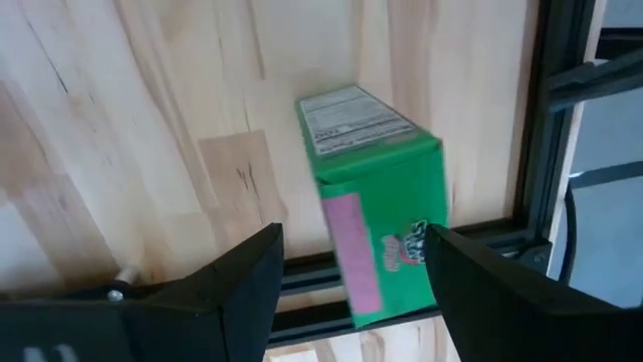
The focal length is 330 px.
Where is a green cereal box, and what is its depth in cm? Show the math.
Location: (388, 231)
Endpoints: (324, 214), (446, 182)
Size in the image = sqrt((446 - 324)^2 + (214 - 182)^2) = 126 px
Actual size ≈ 4.5 cm
Depth = focal length * actual size / size in the image = 330 * 4.5 / 126 = 11.8 cm
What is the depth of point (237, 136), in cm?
21.7
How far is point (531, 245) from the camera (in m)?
0.26
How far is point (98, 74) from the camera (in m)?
0.19
